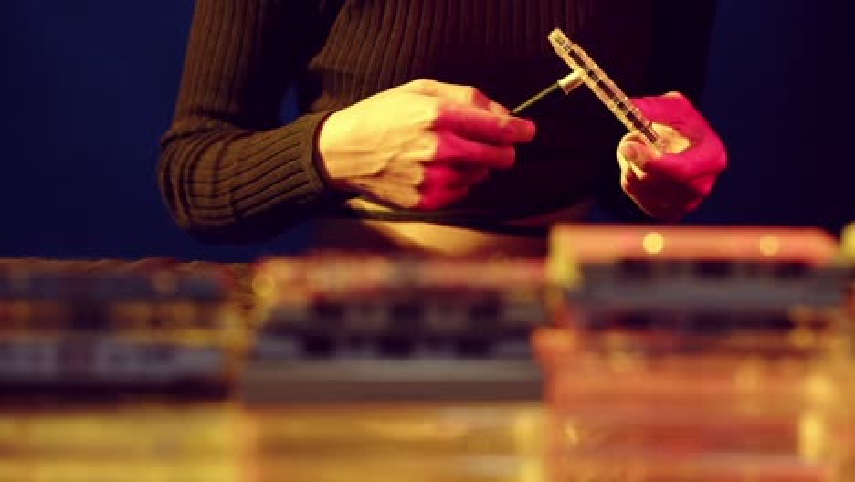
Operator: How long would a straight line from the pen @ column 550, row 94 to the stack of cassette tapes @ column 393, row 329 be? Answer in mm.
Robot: around 347 mm
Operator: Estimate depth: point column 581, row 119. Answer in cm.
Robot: around 140.1 cm
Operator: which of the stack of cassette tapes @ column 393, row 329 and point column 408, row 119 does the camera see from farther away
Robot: point column 408, row 119
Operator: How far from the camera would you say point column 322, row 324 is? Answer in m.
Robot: around 0.759 m
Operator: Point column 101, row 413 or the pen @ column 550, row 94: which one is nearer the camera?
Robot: point column 101, row 413
